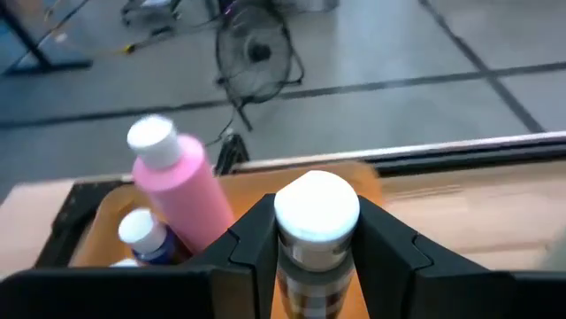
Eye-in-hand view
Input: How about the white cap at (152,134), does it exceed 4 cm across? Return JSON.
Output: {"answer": false}
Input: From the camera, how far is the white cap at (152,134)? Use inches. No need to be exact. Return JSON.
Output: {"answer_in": 7}
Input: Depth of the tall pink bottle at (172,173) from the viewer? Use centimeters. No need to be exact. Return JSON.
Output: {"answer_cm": 18}
